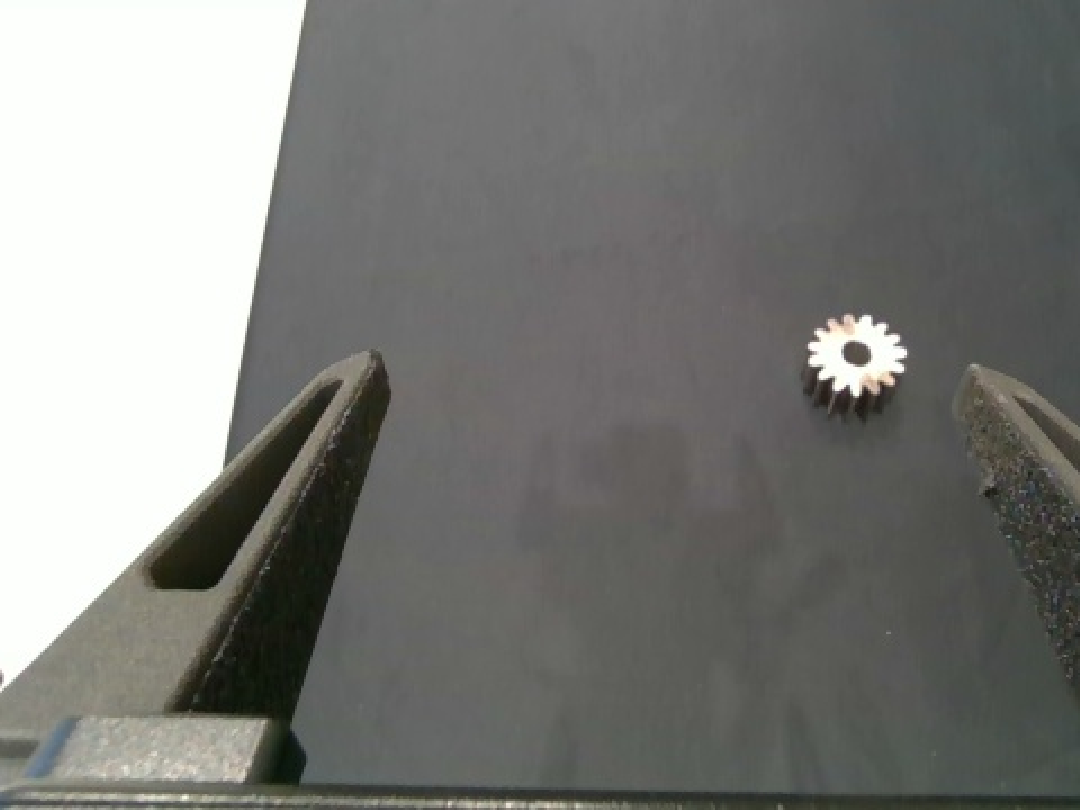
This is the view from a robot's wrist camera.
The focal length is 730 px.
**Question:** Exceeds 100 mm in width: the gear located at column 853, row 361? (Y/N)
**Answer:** N

